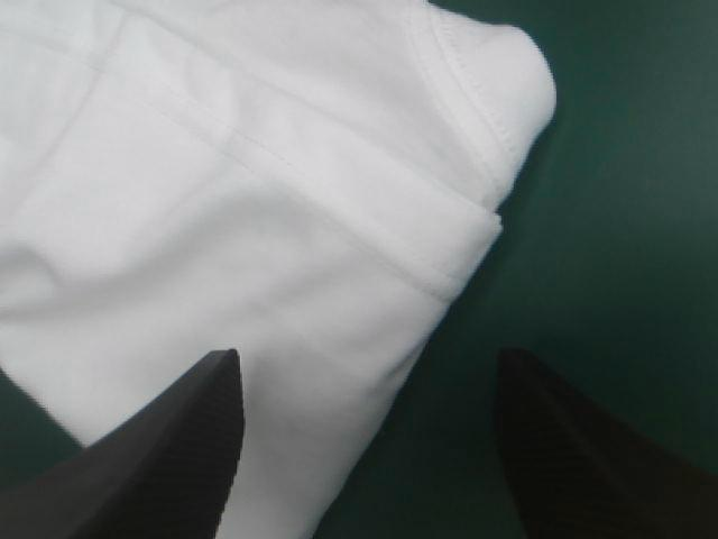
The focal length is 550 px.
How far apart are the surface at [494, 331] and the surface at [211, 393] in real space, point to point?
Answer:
around 7.2 cm
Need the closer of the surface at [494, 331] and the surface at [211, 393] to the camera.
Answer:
the surface at [211, 393]
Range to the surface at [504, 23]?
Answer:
around 14.4 cm
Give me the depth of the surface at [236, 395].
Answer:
around 11.6 cm
